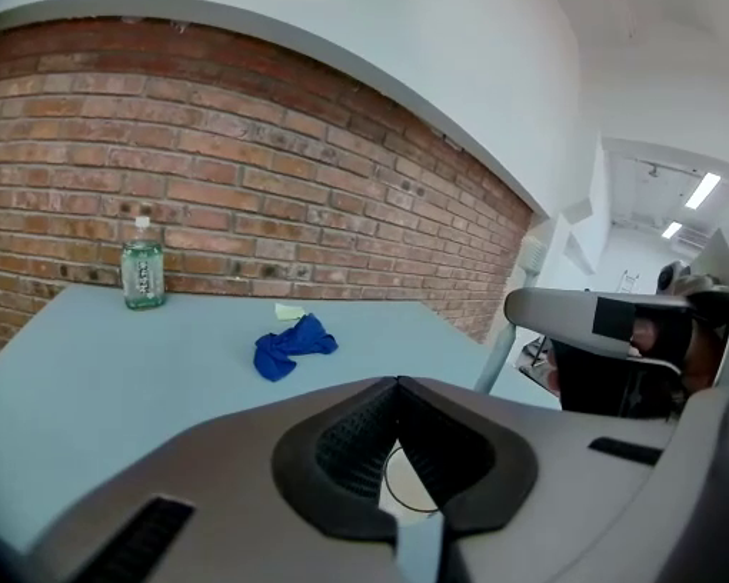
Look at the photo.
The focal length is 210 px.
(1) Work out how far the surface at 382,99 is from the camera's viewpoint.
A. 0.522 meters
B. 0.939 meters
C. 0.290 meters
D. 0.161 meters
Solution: A.
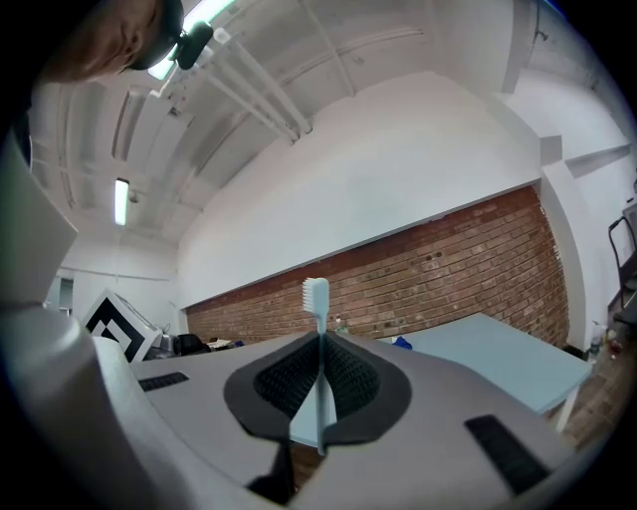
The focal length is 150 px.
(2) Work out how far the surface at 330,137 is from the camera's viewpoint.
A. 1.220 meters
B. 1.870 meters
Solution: A.
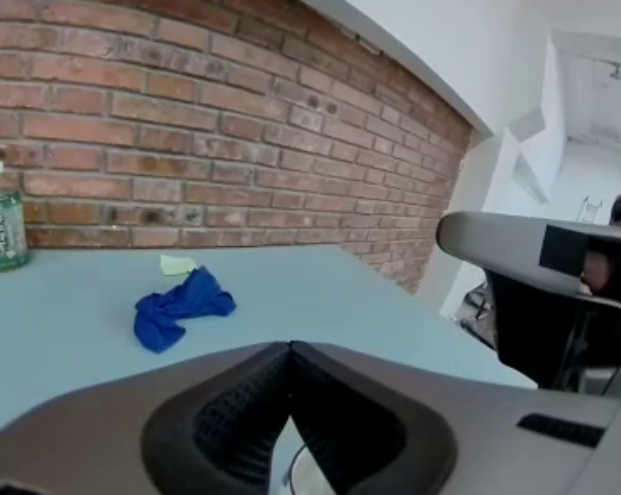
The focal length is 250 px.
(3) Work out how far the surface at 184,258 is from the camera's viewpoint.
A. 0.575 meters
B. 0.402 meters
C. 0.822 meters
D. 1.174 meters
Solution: A.
